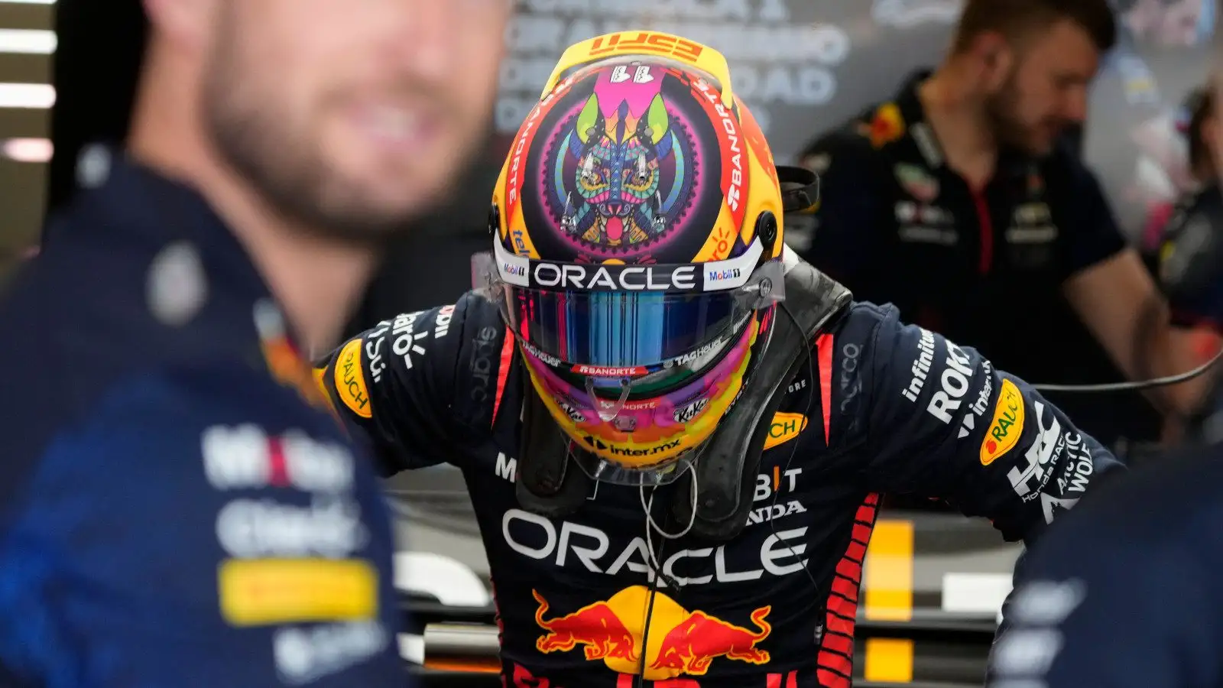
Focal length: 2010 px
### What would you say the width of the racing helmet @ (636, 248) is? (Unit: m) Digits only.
0.23

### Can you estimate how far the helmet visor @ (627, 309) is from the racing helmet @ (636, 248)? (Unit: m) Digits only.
0.05

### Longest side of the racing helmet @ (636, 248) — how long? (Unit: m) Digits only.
0.37

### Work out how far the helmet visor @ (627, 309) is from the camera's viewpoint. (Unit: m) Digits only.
1.60

